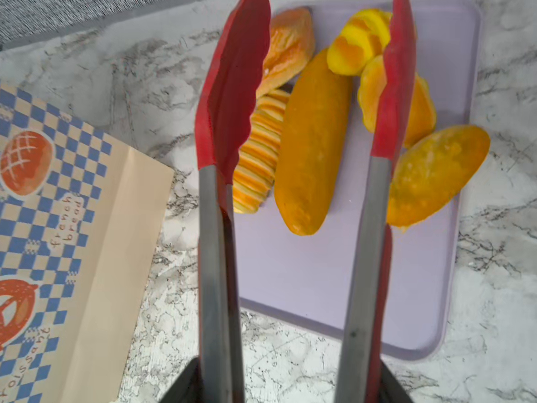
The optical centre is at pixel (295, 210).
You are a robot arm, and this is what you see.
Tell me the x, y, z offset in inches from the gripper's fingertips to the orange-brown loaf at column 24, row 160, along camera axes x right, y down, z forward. (-8.6, -3.3, 6.2)
